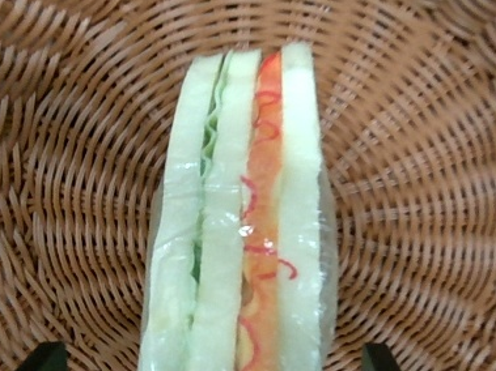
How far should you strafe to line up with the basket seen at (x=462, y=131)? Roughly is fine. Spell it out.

right: ten centimetres

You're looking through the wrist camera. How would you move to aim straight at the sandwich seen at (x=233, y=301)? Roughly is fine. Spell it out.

right: one centimetre, up: three centimetres

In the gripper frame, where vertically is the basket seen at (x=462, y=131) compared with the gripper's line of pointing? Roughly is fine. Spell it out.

up: seven centimetres

